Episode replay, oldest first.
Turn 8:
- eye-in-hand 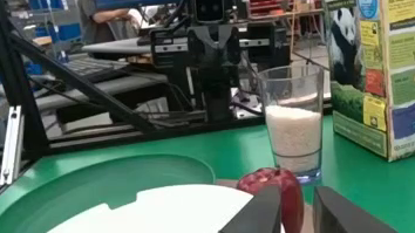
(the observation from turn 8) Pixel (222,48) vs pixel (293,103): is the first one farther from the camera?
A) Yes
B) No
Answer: A
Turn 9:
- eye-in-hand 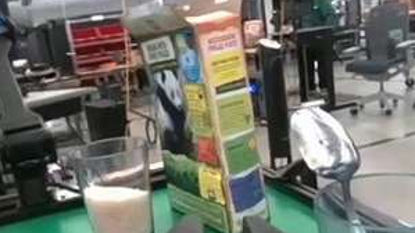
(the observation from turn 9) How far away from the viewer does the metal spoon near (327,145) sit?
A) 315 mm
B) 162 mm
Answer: A
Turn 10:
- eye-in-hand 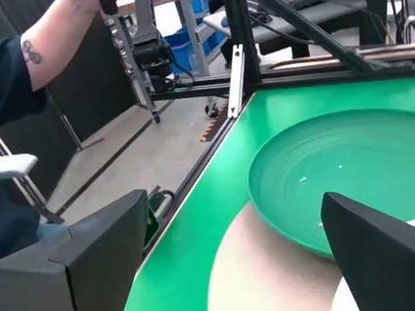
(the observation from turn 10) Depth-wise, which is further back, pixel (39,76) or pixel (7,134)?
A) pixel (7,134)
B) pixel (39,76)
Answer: A
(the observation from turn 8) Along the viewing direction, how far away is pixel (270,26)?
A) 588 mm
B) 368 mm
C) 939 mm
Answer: A
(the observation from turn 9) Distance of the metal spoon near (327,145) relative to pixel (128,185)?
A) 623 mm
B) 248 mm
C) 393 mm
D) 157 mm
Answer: B
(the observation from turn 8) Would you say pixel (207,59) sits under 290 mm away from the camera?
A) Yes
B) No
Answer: B
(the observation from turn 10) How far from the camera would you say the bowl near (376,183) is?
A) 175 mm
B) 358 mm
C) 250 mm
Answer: B
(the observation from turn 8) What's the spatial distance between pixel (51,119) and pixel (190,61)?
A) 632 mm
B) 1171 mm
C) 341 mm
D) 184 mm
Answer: A
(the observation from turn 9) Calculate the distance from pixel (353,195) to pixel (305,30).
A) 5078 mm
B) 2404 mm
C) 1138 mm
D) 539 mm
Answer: A
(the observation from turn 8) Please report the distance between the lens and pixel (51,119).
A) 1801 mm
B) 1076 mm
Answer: B
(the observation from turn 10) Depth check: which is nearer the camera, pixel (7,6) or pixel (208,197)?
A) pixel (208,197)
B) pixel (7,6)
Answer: A
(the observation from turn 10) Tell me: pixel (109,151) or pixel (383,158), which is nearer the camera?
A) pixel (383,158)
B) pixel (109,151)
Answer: A
